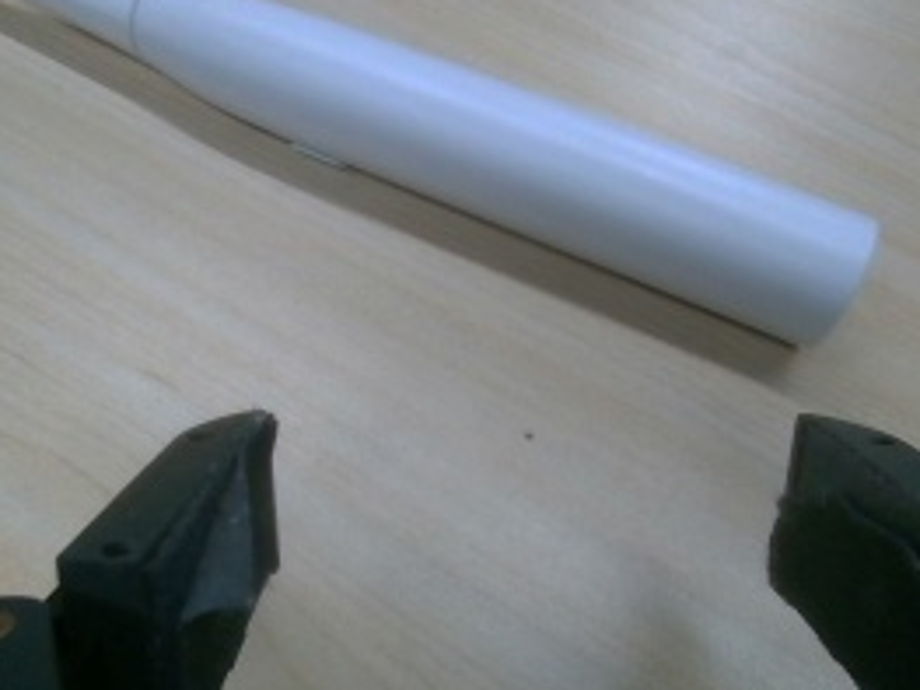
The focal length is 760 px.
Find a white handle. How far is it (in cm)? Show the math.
Position in the image: (687, 222)
Endpoints: (423, 189), (468, 71)
Apparent size = √((468 - 423)² + (189 - 71)²) = 126 px
Real size ≈ 2.5 cm
Depth = focal length × real size / apparent size = 760 × 2.5 / 126 = 15.1 cm
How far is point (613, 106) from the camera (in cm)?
18.2
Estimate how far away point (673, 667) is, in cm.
12.4
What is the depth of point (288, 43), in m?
0.15
